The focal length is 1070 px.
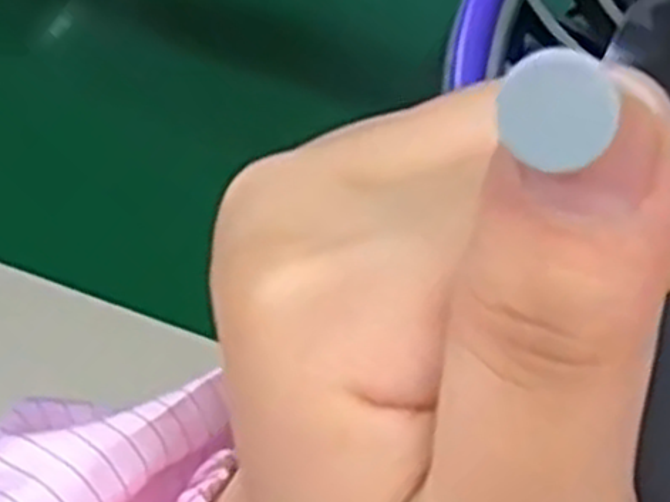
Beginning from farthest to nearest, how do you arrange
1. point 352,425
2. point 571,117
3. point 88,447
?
1. point 88,447
2. point 352,425
3. point 571,117

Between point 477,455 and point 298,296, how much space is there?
0.98 inches

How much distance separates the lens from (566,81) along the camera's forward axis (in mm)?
86

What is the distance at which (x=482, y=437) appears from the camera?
0.334 ft

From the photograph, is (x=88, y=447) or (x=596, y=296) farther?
(x=88, y=447)

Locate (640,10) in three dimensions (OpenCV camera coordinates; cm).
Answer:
(5.8, -4.5, 20.1)

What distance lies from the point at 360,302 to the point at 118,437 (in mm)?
99

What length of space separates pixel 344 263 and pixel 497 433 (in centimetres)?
2.4

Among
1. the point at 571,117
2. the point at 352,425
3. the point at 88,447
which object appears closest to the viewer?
the point at 571,117

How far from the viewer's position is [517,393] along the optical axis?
0.323ft

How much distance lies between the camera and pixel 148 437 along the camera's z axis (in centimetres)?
19.5

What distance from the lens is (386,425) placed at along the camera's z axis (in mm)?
109

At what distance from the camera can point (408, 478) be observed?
0.110 m

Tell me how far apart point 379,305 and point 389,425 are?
0.013 metres

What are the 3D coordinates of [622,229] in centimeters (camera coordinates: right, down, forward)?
(2.5, -0.2, 9.3)

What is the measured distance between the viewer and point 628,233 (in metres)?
0.093

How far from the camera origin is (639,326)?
9.7 cm

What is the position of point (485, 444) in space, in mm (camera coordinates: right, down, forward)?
(15, 19, 102)

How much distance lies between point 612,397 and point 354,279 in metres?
0.029

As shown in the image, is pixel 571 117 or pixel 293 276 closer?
pixel 571 117

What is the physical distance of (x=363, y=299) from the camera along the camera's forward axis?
111 millimetres
